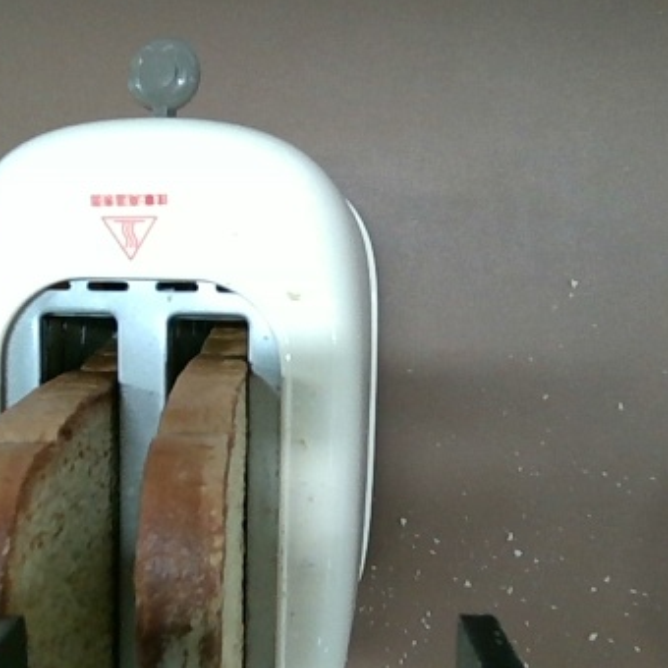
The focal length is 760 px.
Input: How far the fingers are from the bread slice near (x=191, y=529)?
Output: 2.7 centimetres
